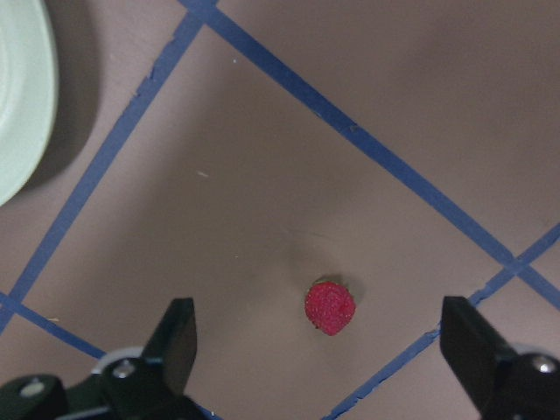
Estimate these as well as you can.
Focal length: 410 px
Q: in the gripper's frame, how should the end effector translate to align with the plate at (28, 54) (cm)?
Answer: 14.1 left, 10.4 up
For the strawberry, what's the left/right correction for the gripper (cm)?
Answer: 1.2 right
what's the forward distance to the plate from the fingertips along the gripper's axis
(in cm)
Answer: 6.3
